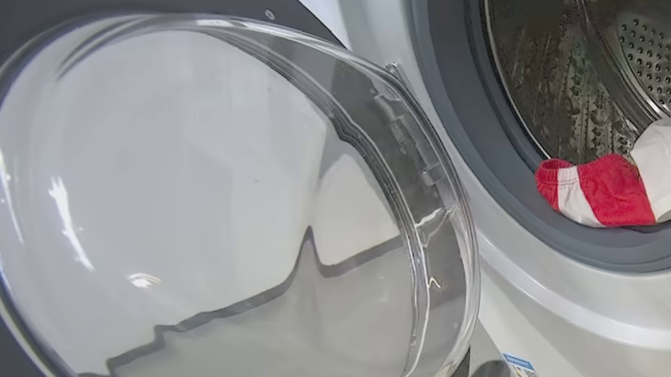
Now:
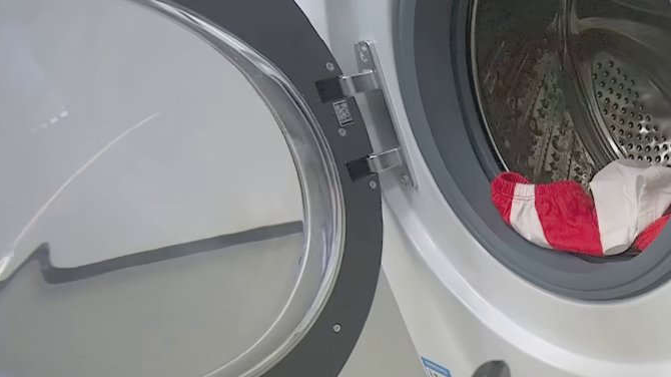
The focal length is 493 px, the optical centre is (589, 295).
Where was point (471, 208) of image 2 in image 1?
[519, 203]
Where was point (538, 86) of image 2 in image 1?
[566, 64]
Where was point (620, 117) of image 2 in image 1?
[656, 75]
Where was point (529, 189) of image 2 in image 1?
[572, 171]
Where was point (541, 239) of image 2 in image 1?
[592, 219]
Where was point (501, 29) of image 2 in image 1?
[516, 16]
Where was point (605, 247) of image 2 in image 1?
[657, 214]
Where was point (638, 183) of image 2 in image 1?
out of view
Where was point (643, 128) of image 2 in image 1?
out of view
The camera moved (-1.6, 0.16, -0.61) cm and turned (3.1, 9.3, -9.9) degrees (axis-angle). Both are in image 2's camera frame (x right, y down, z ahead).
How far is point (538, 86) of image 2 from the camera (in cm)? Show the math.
Same point in image 1: (566, 64)
Lens distortion: small
Corrected for the turn = (566, 64) rotated by (-3.1, -9.3, 9.9) degrees = (524, 85)
Parallax in x = 524 − 538 = -14 px
Pixels from centre = 524 − 589 = -65 px
Depth = (focal length × move right − pixels from centre × move ahead) / parallax = (493 × (-1.6) − (-65) × (-0.61)) / (-14) = (-788.8 − 39.65) / (-14) = -828.45 / (-14) = 59.2 cm
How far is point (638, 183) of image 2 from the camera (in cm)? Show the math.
Same point in image 1: out of view, so can't triangulate
Depth ≈ 45.0 cm
